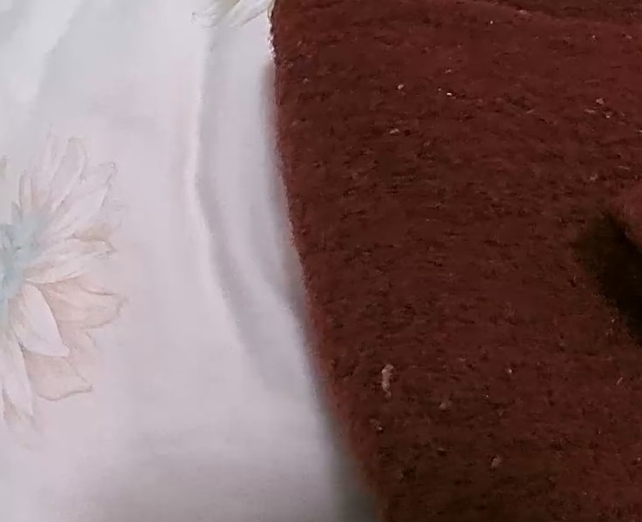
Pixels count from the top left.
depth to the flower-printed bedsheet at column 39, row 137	18 centimetres.
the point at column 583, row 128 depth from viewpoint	11 centimetres.
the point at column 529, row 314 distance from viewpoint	9 centimetres.
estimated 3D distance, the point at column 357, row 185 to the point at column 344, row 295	2 centimetres.
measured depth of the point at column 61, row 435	12 centimetres.
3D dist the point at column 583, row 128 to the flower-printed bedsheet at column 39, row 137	18 centimetres.
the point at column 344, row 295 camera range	10 centimetres.
